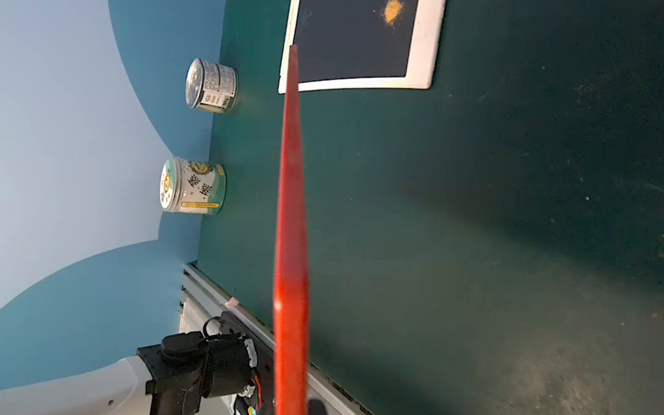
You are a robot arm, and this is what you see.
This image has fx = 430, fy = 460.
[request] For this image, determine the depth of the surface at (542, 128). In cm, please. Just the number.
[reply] 28.5
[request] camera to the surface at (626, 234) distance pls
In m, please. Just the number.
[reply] 0.247
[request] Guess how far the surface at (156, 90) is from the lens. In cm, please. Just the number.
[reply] 72.2
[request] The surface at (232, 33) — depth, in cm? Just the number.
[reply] 70.9
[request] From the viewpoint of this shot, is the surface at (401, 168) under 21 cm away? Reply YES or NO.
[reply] NO.
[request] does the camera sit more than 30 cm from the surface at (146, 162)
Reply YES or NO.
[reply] YES.
